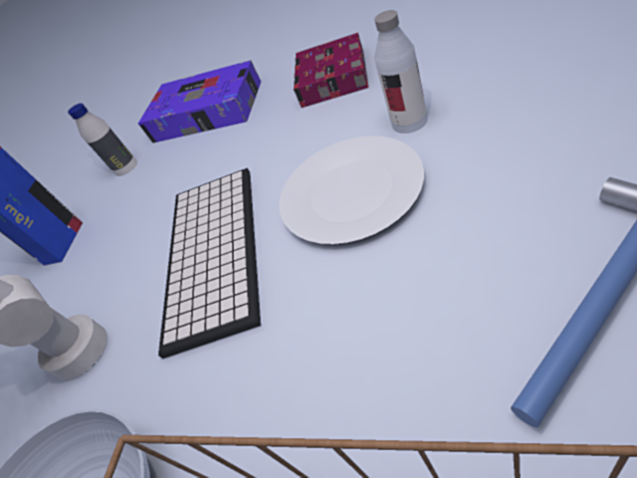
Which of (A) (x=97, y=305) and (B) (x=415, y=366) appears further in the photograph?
(A) (x=97, y=305)

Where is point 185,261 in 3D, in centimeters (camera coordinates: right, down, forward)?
(-18.3, 3.1, 63.1)

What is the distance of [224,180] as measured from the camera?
72.6 cm

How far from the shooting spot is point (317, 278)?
1.820 feet

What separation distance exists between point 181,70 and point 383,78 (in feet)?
2.27

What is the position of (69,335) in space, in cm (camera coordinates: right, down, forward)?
(-30.8, 11.9, 56.8)

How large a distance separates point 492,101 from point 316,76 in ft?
1.01

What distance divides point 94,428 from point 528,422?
426 millimetres

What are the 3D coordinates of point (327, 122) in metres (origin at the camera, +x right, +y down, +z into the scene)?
(0.017, -0.197, 0.764)

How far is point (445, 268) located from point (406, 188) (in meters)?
0.13

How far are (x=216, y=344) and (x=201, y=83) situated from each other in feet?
1.92

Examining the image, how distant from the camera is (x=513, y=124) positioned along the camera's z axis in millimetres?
611

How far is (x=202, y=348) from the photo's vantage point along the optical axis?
0.55 metres

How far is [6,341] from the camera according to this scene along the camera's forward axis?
1.659 ft

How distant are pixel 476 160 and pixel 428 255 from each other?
0.16 m

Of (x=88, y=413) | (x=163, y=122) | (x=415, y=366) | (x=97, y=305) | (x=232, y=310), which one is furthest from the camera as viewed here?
(x=163, y=122)

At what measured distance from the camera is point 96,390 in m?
0.56

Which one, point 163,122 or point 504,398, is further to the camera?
point 163,122

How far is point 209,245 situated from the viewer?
636mm

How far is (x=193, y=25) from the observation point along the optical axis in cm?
131.0

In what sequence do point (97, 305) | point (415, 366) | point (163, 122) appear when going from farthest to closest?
1. point (163, 122)
2. point (97, 305)
3. point (415, 366)

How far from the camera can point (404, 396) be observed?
0.43 m
